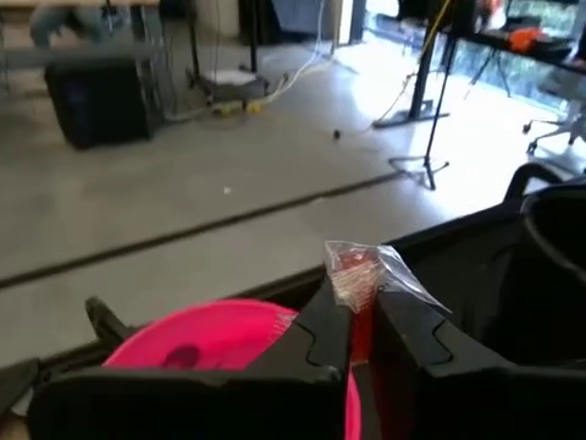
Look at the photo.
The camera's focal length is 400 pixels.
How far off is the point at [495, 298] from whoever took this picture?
0.420 meters
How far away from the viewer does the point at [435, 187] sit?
2.245 meters
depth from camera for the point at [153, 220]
1.928 meters
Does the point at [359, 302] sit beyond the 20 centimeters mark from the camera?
no
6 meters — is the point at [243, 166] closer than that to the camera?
yes
